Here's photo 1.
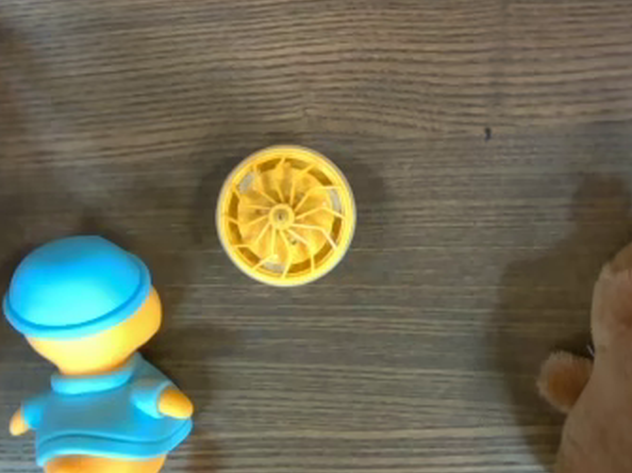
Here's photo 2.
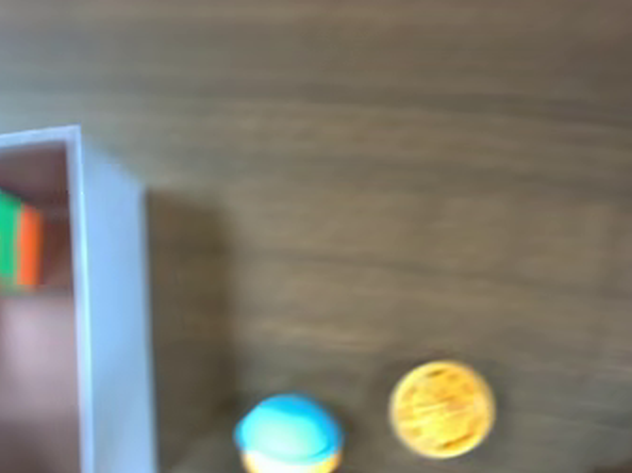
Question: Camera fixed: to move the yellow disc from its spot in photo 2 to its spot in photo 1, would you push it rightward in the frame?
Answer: No.

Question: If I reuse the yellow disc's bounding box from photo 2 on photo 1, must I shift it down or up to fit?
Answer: Up.

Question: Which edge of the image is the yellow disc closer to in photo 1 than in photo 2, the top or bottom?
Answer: Top.

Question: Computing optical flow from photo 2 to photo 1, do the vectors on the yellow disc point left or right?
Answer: Left.

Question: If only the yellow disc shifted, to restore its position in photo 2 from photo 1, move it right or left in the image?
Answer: Right.

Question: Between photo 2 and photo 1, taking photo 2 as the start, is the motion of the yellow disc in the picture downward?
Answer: No.

